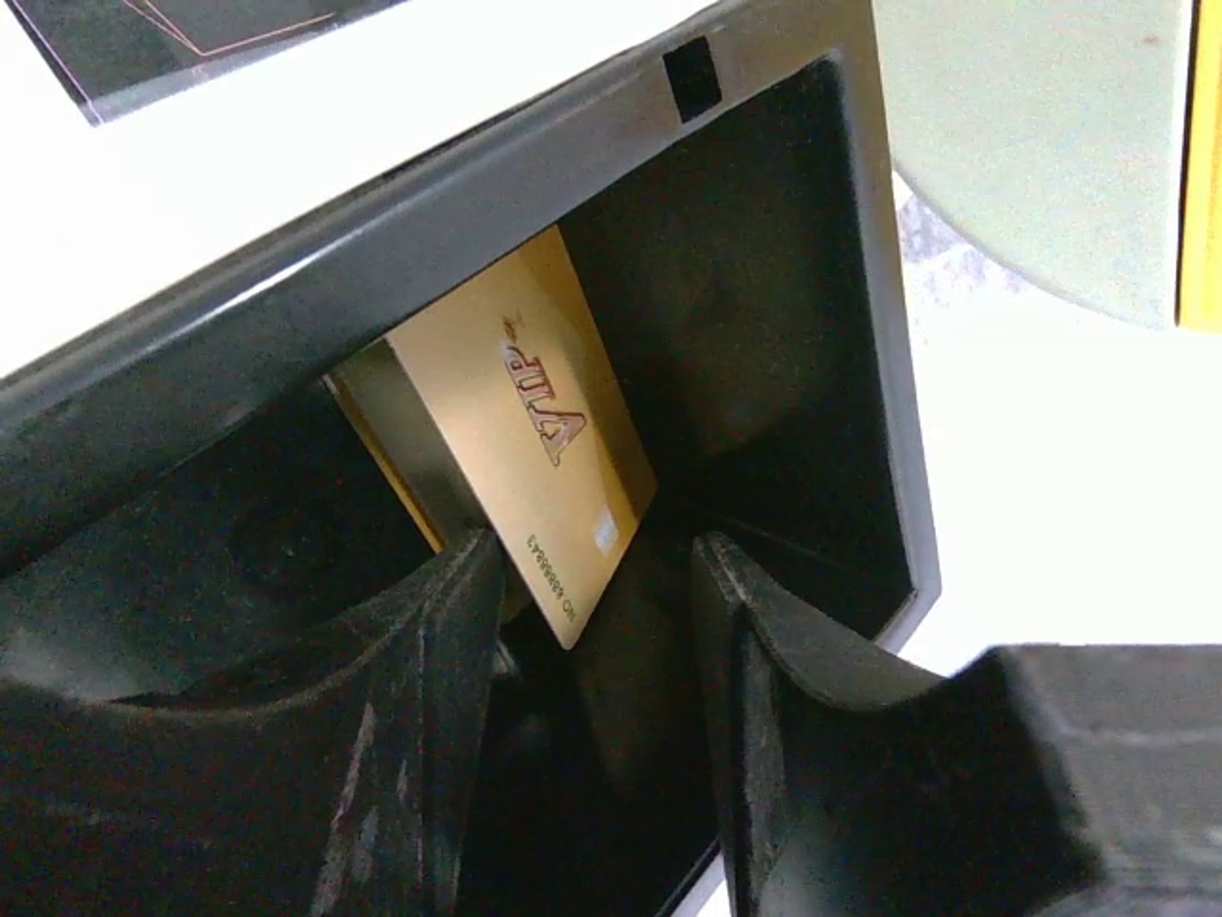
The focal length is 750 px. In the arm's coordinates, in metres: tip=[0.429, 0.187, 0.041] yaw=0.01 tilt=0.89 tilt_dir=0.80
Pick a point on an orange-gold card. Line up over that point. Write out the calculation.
Orange-gold card: pixel (506, 363)
Where the gripper would land: (551, 510)
Gap right in the picture ≈ -0.010 m
Gap up in the picture ≈ 0.034 m
Picture right, in the arm's axes = (cos(yaw), sin(yaw)) = (cos(0.01), sin(0.01)) = (1.000, 0.010)
Picture up, in the arm's axes = (-sin(yaw), cos(yaw)) = (-0.010, 1.000)
Move = gap right × picture right + gap up × picture up = -0.010 × (1.000, 0.010) + 0.034 × (-0.010, 1.000) = (-0.010, 0.034) m
New position = tip + move = (0.429, 0.187) + (-0.010, 0.034) = (0.419, 0.221) m
Distance to move = √((-0.010)² + 0.034²) = 0.035 m
Lined up before moving (within 0.02 m)? 0.035 ≥ 0.02, so no
